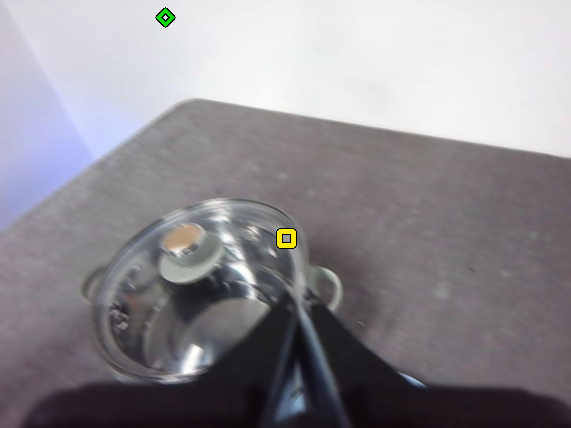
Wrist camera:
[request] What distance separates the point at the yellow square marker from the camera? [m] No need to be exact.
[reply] The point at the yellow square marker sits about 0.50 metres away.
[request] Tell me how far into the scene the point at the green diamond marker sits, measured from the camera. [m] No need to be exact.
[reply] Estimated at 0.99 metres.
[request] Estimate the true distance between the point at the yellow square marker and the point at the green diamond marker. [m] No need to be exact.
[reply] My estimate is 0.73 metres.
